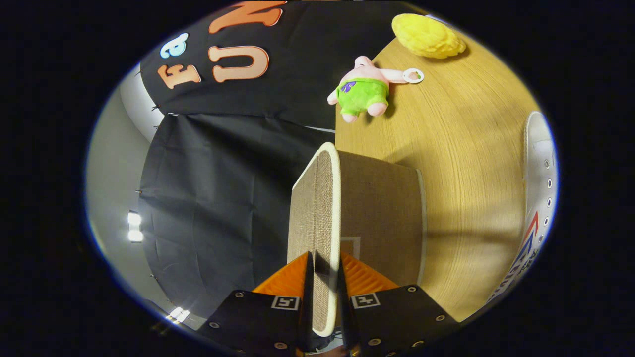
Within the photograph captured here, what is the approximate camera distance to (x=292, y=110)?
913 millimetres

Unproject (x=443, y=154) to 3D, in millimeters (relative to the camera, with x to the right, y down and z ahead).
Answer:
(199, -58, 208)

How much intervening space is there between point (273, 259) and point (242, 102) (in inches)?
43.64

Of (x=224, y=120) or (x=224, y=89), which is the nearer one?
(x=224, y=89)

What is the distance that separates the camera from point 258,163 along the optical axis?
909 mm

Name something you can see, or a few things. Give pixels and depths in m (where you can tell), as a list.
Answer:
- white shoe [540, 198]
- wooden table [461, 163]
- storage box [382, 218]
- pink plush toy [364, 89]: 0.319 m

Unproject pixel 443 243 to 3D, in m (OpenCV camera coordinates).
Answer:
(0.190, 0.105, 0.185)

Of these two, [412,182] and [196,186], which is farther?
[196,186]

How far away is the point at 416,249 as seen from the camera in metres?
0.205

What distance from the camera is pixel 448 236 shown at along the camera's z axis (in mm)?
180

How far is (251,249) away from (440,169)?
0.945 m

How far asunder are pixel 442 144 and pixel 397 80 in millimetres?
238

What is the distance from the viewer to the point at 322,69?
586mm

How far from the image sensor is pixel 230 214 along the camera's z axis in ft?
2.679

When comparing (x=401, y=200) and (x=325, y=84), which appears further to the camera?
(x=325, y=84)

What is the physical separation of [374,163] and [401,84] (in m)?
0.307

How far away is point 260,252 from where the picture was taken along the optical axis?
0.807m

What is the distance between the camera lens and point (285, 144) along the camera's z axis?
972 millimetres
